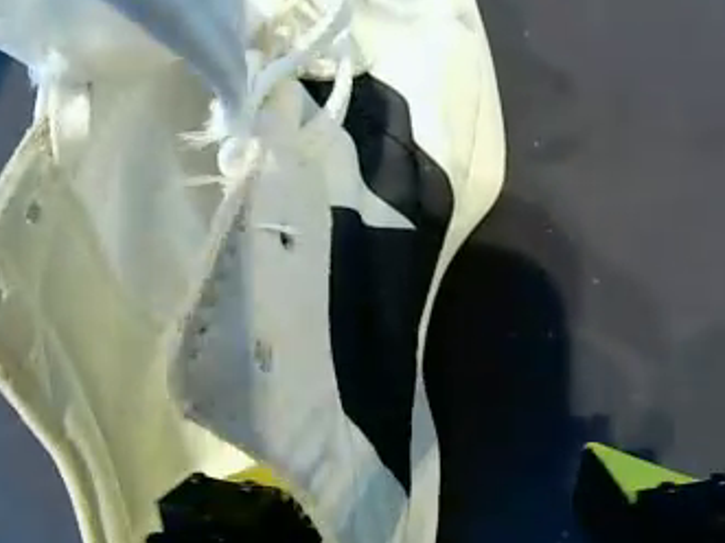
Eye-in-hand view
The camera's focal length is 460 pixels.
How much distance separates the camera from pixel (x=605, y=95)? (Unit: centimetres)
That's 14.3 cm.

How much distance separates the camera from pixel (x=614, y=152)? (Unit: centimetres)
That's 14.2 cm.

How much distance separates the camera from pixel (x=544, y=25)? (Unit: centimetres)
That's 15.0 cm.

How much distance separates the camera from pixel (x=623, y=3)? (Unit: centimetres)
That's 14.2 cm.

